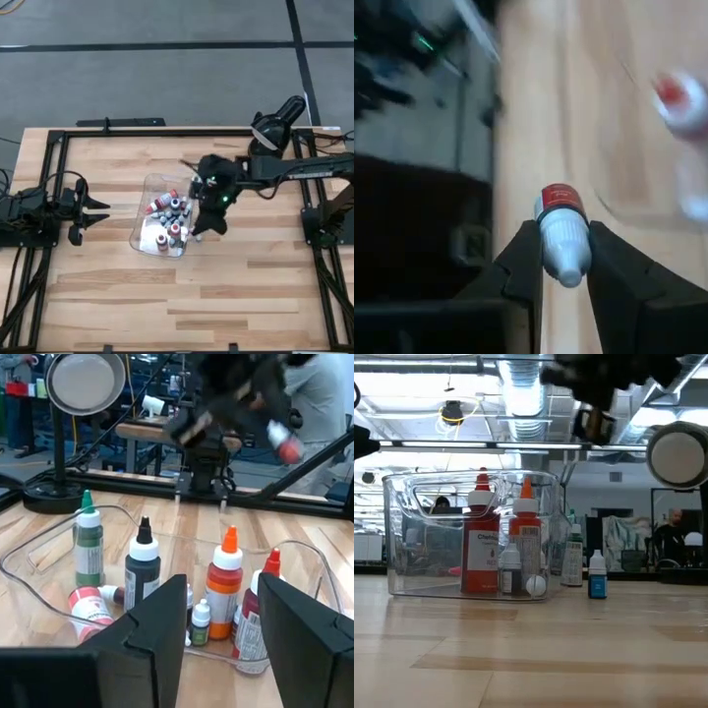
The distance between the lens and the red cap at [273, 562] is 0.261 meters.
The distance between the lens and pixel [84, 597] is 0.322 meters.
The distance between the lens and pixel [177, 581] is 0.098 meters.
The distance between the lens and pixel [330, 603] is 0.418 meters.
